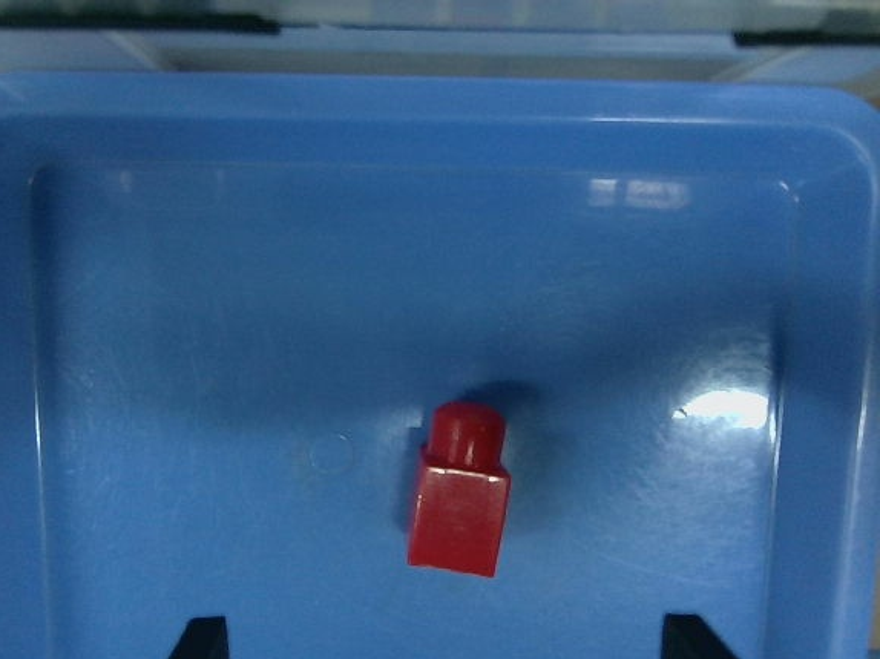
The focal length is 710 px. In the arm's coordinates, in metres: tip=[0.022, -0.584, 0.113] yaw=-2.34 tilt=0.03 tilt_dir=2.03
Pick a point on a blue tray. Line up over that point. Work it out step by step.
Blue tray: at (210, 291)
Spot straight below the gripper: (432, 503)
Offset right in the image ≈ -0.081 m
Offset up in the image ≈ 0.072 m
Image right, in the arm's axes = (cos(yaw), sin(yaw)) = (cos(-2.34), sin(-2.34)) = (-0.696, -0.718)
Image up, in the arm's axes = (-sin(yaw), cos(yaw)) = (0.718, -0.696)
Move = offset right × image right + offset up × image up = -0.081 × (-0.696, -0.718) + 0.072 × (0.718, -0.696) = (0.108, 0.008) m
Target = tip + move = (0.022, -0.584) + (0.108, 0.008) = (0.130, -0.576) m
Length of the move = √(0.108² + 0.008²) = 0.108 m
Lined up before moving (within 0.02 m)? 0.108 ≥ 0.02, so no
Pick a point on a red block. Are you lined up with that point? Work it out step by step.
Red block: at (462, 478)
Spot straight below the gripper: (432, 503)
Offset right in the image ≈ 0.010 m
Offset up in the image ≈ 0.008 m
Image right, in the arm's axes = (cos(yaw), sin(yaw)) = (cos(-2.34), sin(-2.34)) = (-0.696, -0.718)
Image up, in the arm's axes = (-sin(yaw), cos(yaw)) = (0.718, -0.696)
Move = offset right × image right + offset up × image up = 0.010 × (-0.696, -0.718) + 0.008 × (0.718, -0.696) = (-0.001, -0.013) m
Target = tip + move = (0.022, -0.584) + (-0.001, -0.013) = (0.021, -0.597) m
Length of the move = √((-0.001)² + (-0.013)²) = 0.013 m
Lined up (within 0.02 m)? 0.013 < 0.02, so yes
